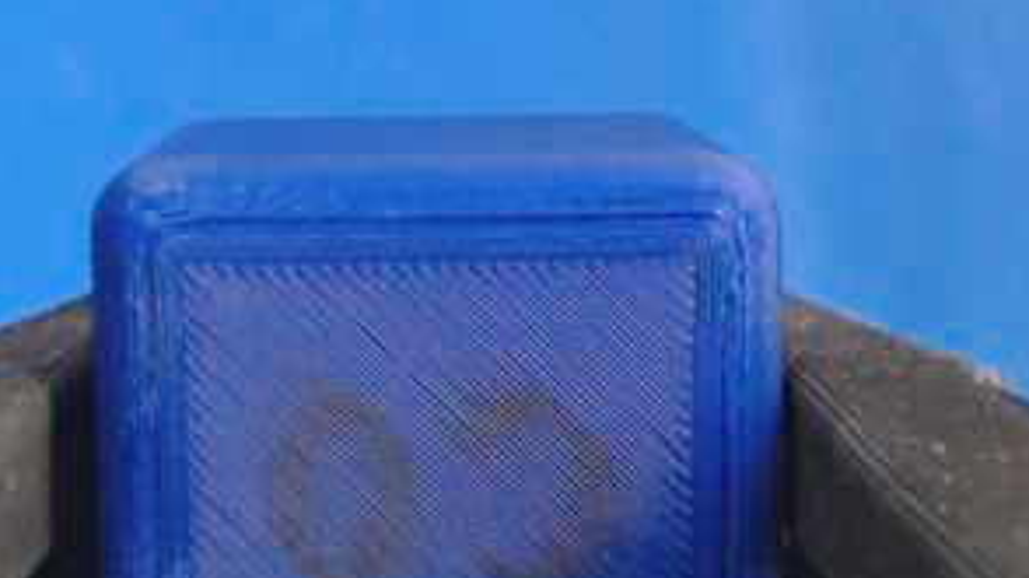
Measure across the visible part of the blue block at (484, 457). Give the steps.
Actual span: about 3.9 cm
Opposite edges: (101, 462), (776, 454)
Span in pixels = sqrt((776 - 101)^2 + (462 - 454)^2) = 675 px
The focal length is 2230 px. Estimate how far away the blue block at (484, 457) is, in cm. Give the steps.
Depth = focal length * actual span / span in pixels = 2230 * 3.9 / 675 = 12.9 cm
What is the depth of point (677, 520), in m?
0.128
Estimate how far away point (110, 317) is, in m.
0.128
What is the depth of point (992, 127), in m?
0.366
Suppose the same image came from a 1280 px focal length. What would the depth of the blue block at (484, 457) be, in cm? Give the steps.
Depth = focal length * actual span / span in pixels = 1280 * 3.9 / 675 = 7.4 cm
